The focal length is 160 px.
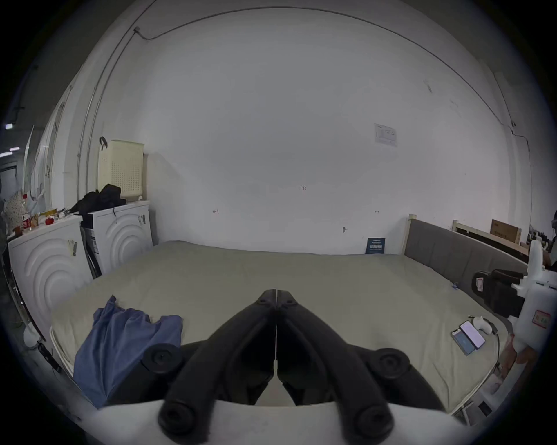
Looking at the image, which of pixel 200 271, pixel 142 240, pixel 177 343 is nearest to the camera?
pixel 177 343

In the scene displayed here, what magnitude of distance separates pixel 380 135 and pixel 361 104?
299mm

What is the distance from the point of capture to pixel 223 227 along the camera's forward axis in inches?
47.39

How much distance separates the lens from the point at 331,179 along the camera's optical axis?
111.4cm

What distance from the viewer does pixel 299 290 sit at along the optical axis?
70.3cm

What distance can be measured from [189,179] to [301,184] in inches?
33.85

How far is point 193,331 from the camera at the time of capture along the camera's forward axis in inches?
15.91

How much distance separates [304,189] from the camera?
1.132 m

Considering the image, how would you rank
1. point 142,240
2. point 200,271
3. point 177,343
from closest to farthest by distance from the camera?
point 177,343, point 200,271, point 142,240

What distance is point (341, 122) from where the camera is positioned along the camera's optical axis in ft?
3.354

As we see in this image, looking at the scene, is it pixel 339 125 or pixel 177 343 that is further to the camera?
pixel 339 125

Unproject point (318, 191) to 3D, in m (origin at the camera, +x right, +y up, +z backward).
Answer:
(0.283, 0.226, -1.134)

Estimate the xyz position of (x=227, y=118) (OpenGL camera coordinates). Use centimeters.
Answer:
(-38.7, 78.3, -103.0)

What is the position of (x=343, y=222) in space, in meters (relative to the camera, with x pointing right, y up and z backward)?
(0.488, 0.005, -1.175)

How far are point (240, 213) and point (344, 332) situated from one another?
990mm

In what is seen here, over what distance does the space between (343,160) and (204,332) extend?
4.145 feet

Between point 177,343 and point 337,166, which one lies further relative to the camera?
point 337,166

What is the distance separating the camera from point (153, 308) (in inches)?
17.80

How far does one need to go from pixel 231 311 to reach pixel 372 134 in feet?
4.767

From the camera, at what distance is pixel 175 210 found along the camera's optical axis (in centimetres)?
119.0

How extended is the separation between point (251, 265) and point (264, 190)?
0.529 m

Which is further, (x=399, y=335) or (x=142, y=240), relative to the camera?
(x=142, y=240)

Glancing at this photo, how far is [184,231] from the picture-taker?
1.222 metres
